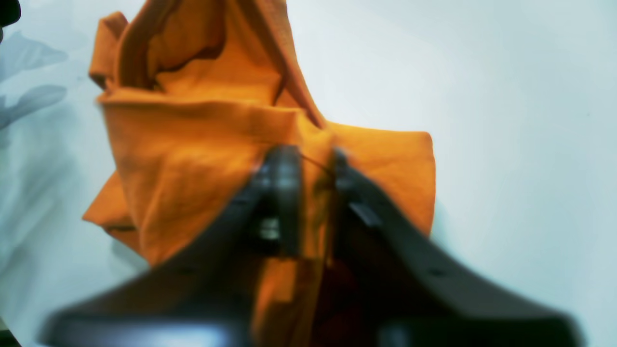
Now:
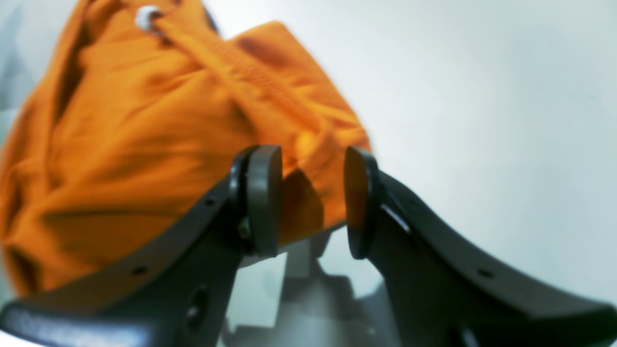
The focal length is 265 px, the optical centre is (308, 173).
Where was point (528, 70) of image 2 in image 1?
[549, 93]
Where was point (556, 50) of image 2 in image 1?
[564, 83]
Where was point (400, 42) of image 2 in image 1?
[469, 65]
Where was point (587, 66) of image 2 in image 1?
[582, 95]
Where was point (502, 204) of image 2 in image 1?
[541, 178]
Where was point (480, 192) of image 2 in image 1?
[527, 170]
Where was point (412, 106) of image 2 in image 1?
[480, 109]
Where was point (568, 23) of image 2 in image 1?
[569, 67]
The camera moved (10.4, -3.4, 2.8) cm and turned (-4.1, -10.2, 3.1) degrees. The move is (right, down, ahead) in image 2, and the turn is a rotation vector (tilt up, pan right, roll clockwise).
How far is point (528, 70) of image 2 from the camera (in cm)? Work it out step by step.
Same point in image 1: (549, 93)
Lens distortion: small
Without the rotation = (549, 93) rotated by (4.1, 10.2, -3.1) degrees = (656, 34)
Disparity in x = 656 - 528 = 128 px
Pixels from centre = 656 - 308 = 348 px
Depth = (focal length * move right - pixels from centre * move ahead) / disparity = (265 * 10.4 - 348 * 2.8) / 128 = (2756 - 974.4) / 128 = 1781.6 / 128 = 13.9 cm
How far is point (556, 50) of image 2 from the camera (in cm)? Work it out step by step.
Same point in image 1: (564, 83)
Lens distortion: small
Without the rotation = (564, 83) rotated by (4.1, 10.2, -3.1) degrees = (680, 18)
Disparity in x = 680 - 556 = 124 px
Pixels from centre = 680 - 308 = 372 px
Depth = (focal length * move right - pixels from centre * move ahead) / disparity = (265 * 10.4 - 372 * 2.8) / 124 = (2756 - 1041.6) / 124 = 1714.4 / 124 = 13.8 cm
